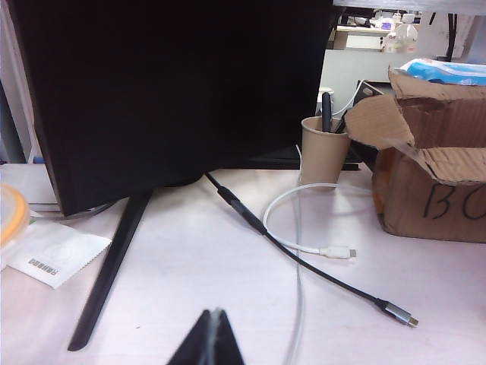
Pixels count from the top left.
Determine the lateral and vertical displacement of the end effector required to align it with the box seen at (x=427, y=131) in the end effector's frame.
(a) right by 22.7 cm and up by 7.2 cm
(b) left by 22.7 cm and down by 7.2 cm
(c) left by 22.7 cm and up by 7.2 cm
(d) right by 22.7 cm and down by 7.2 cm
(d)
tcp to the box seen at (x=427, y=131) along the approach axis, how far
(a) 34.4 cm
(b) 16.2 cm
(a)
